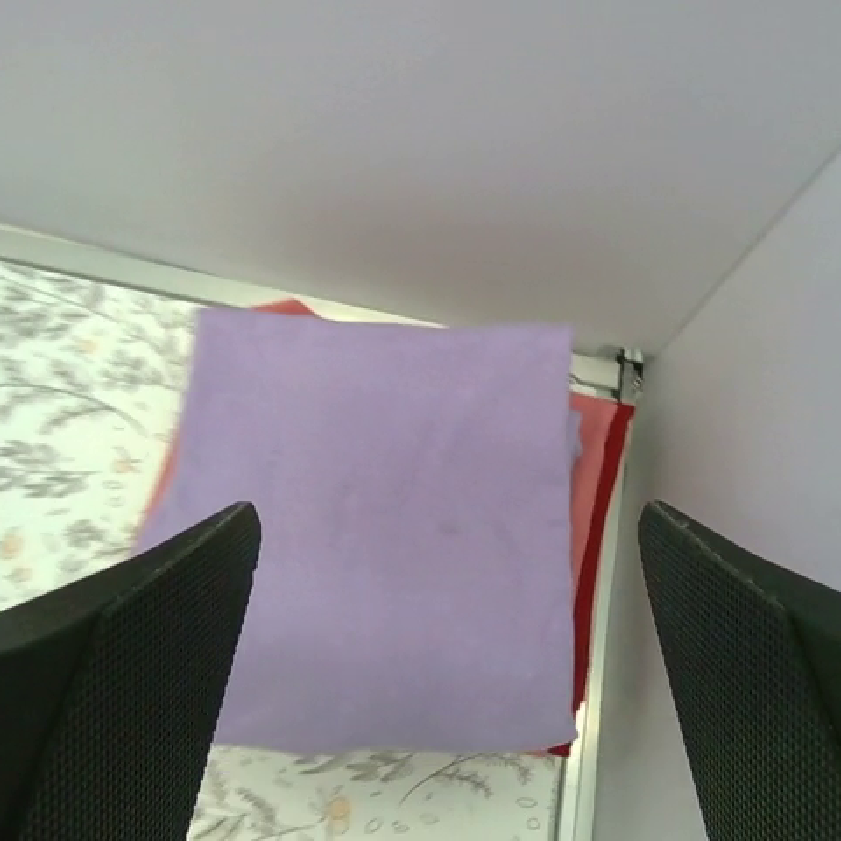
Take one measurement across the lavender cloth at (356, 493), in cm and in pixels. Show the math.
Actual span ≈ 22.6 cm
Edges: (356, 325), (356, 747)
Apparent span = 747 − 325 = 422 px
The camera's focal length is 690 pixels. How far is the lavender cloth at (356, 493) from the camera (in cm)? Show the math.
Distance = focal length × actual span / apparent span = 690 × 22.6 / 422 = 37.0 cm
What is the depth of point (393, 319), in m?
0.501
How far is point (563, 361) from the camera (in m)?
0.378
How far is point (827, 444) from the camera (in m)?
0.266
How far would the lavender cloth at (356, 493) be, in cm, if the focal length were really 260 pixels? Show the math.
Distance = focal length × actual span / apparent span = 260 × 22.6 / 422 = 13.9 cm
